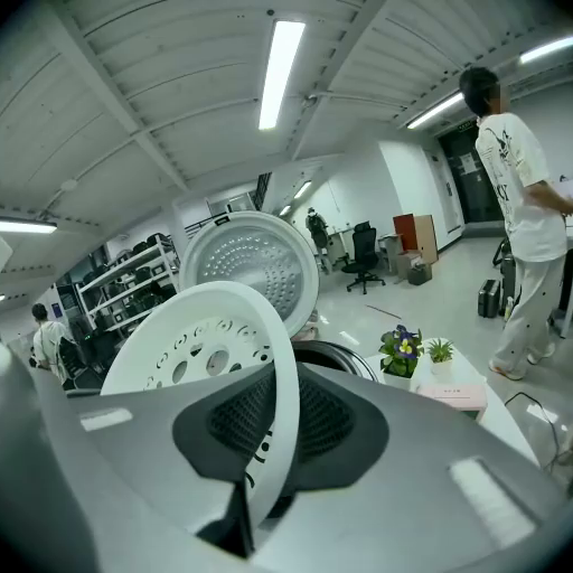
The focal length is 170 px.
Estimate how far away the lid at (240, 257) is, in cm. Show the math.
Physical size ≈ 25.8 cm
Edge pixels: (194, 237), (318, 291)
Size in the image = √((318 - 194)² + (291 - 237)²) = 135 px
Depth = focal length × physical size / size in the image = 170 × 25.8 / 135 = 32.5 cm
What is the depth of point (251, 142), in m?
2.194
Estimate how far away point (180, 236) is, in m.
2.661
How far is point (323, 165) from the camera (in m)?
3.749
